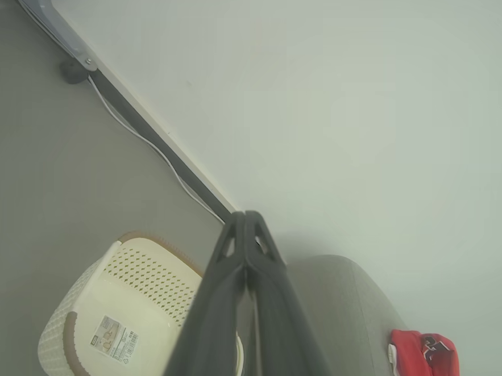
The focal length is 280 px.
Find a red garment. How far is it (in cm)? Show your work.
Location: (428, 364)
Endpoints: (397, 360), (458, 360)
Apparent span = 458 - 397 = 61 px
Actual span: about 11.6 cm
Distance from the camera = focal length * actual span / apparent span = 280 * 11.6 / 61 = 53.2 cm
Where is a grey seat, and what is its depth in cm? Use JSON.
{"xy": [352, 316], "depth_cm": 65.1}
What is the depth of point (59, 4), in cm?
65.1
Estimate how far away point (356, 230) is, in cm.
93.3
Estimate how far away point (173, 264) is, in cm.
53.2
